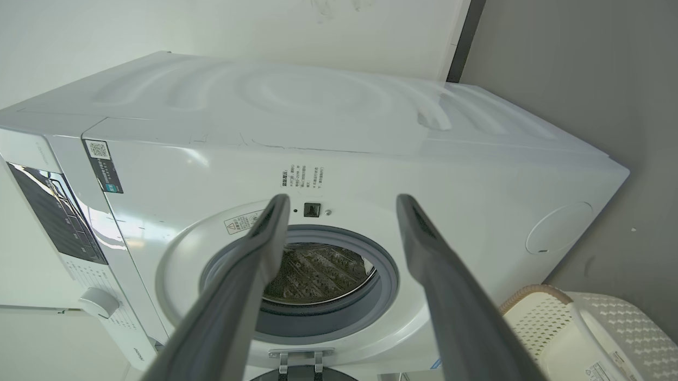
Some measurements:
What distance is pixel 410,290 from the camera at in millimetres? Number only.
503
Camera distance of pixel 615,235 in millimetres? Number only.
408
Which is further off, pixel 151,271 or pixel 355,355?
pixel 355,355
